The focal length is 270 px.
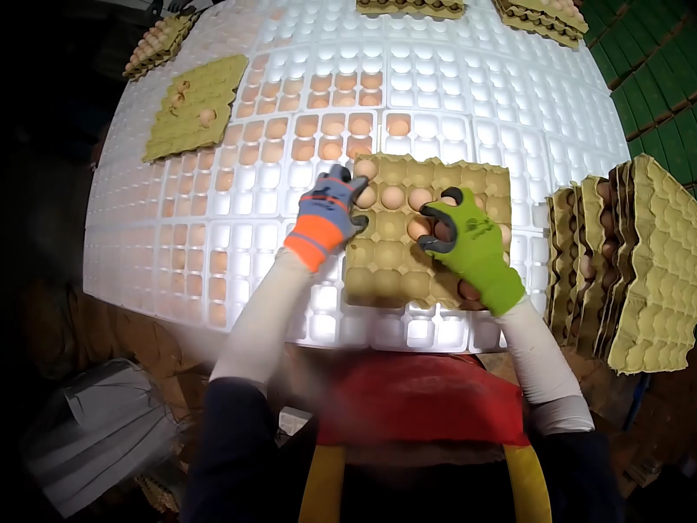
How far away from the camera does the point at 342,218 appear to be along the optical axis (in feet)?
1.22

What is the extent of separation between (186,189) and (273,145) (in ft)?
0.81

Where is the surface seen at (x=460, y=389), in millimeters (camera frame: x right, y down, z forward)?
(125, 147, 261)

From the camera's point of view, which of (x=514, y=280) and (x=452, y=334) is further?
(x=452, y=334)

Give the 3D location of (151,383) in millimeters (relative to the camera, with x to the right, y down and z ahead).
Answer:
(-1551, 931, 1494)

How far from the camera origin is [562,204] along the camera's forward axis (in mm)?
373

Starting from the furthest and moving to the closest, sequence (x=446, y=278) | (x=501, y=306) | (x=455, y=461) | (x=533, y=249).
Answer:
(x=533, y=249)
(x=446, y=278)
(x=501, y=306)
(x=455, y=461)

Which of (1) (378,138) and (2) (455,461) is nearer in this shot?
(2) (455,461)

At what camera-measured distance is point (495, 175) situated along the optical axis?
1.388 feet

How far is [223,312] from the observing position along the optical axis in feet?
1.79

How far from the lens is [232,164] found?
53.4cm

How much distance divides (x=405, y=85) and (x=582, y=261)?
50.3 cm

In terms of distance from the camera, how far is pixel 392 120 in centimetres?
52.3

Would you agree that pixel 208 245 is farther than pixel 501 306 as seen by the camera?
Yes

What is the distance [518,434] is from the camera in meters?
0.17

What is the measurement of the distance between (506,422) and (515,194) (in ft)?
1.42

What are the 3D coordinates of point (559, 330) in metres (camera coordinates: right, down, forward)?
(0.382, 0.128, 0.364)

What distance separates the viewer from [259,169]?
0.52 m

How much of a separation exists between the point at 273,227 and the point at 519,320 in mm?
455

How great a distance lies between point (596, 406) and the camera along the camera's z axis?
93.4 cm

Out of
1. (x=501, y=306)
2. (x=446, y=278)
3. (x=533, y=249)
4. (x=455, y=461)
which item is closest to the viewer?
(x=455, y=461)

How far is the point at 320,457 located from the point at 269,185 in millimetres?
485

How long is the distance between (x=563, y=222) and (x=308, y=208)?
45.1cm
